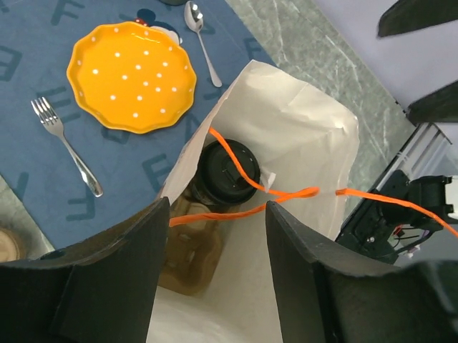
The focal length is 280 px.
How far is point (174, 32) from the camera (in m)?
0.510
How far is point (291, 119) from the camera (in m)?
0.279
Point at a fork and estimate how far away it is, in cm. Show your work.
Position in the image: (50, 119)
Opposite edges: (35, 99), (102, 193)
Size in the image = √((102 − 35)² + (193 − 99)²) = 115 px
Actual size ≈ 17.1 cm
Distance = focal length × actual size / size in the image = 280 × 17.1 / 115 = 41.6 cm
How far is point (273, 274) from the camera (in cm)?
12.5
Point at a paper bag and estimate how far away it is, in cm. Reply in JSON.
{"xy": [299, 133], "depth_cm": 29.7}
